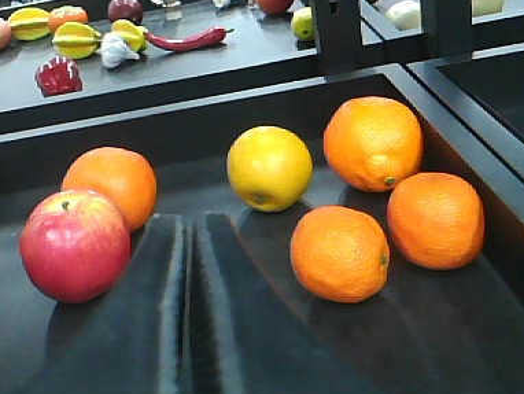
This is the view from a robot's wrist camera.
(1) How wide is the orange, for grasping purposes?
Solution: 75 millimetres
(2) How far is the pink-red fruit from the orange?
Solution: 218 millimetres
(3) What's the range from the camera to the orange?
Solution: 512 millimetres
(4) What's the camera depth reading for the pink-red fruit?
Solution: 575 millimetres
